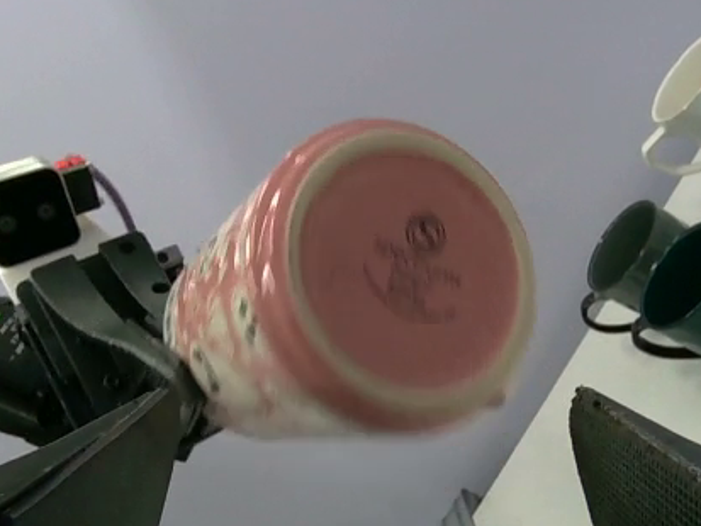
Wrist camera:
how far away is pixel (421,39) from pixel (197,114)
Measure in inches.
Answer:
It comes to 10.1in.
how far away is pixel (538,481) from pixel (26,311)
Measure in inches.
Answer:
It comes to 22.0in.
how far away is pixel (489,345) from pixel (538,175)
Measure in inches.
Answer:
It comes to 25.6in.
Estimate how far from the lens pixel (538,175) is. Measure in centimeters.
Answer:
About 76.0cm.
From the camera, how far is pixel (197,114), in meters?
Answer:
I'd say 0.749m.
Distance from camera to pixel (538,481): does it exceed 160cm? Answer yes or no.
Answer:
No.
